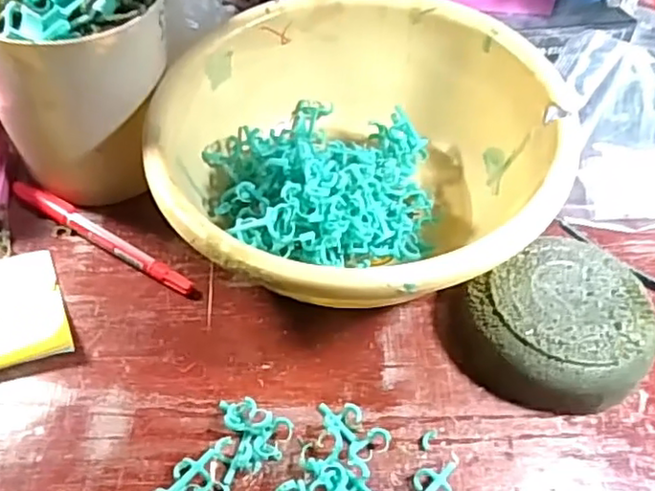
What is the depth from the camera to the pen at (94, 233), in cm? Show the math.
Edge pixels: (13, 184), (199, 293)
Actual span across the line of sight ≈ 13.3 cm
Span in pixels = sqrt((199 - 13)^2 + (293 - 184)^2) = 216 px
Focal length ≈ 640 px
Distance from the camera = focal length * actual span / span in pixels = 640 * 13.3 / 216 = 39.4 cm
